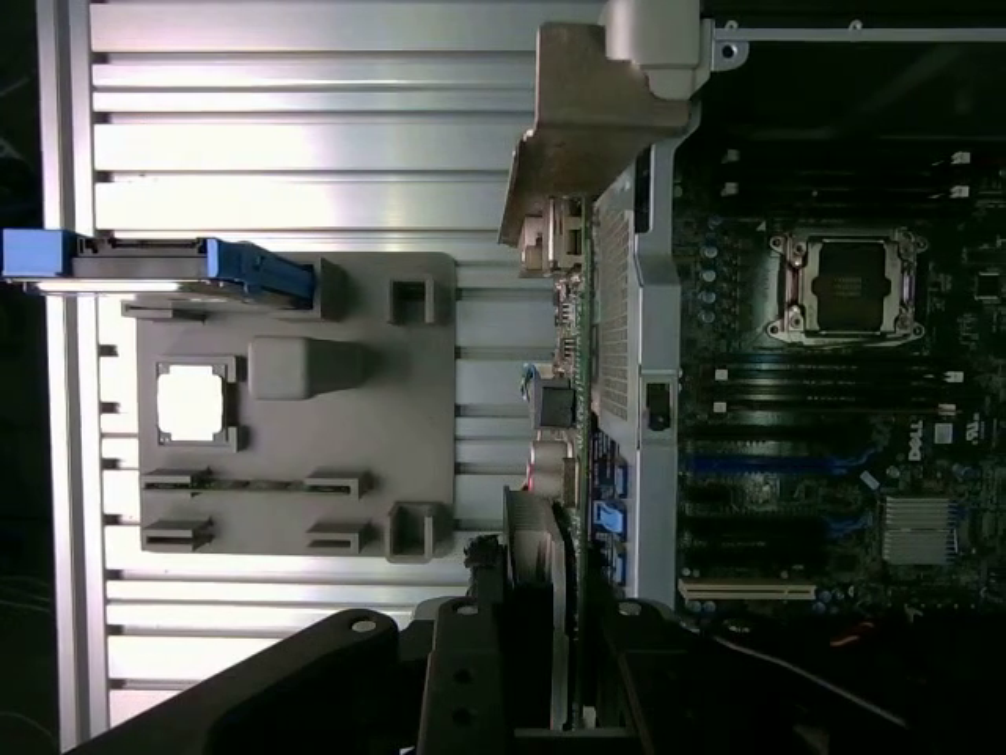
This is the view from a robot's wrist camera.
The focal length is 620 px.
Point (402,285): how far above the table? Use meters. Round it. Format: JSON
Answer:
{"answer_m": 0.04}
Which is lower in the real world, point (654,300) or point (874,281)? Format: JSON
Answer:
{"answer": "point (874,281)"}
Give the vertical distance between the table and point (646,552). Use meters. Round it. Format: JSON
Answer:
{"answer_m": 0.16}
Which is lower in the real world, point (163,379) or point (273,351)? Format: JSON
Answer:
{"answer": "point (163,379)"}
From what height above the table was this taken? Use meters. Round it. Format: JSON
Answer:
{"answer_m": 0.42}
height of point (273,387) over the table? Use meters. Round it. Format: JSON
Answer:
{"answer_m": 0.14}
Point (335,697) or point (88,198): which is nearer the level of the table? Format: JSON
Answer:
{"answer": "point (88,198)"}
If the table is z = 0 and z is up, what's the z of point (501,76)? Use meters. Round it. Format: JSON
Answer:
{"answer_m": 0.00}
